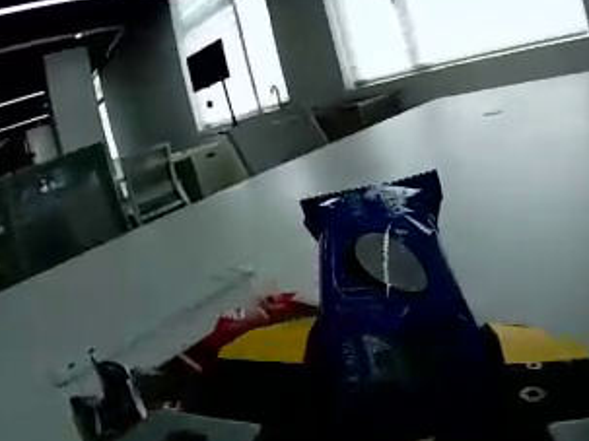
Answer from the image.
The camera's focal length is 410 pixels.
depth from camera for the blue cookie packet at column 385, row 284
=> about 0.4 feet
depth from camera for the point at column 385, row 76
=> about 8.5 feet
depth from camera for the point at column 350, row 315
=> about 0.3 feet
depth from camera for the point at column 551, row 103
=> about 3.0 feet
